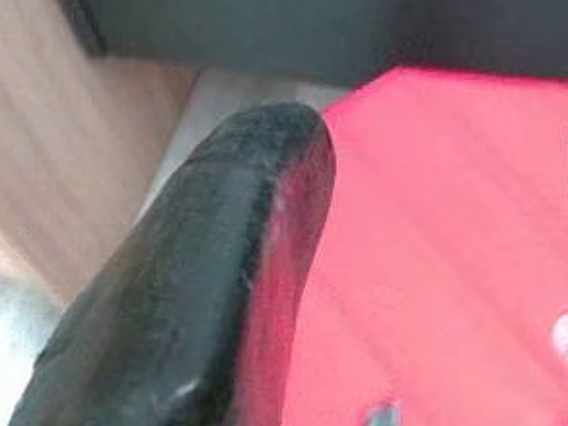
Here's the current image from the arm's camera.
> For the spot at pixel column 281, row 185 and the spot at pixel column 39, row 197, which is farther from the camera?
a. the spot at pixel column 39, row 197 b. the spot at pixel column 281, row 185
a
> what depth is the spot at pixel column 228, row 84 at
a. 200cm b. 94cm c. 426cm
b
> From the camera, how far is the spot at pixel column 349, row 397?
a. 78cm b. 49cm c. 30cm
c
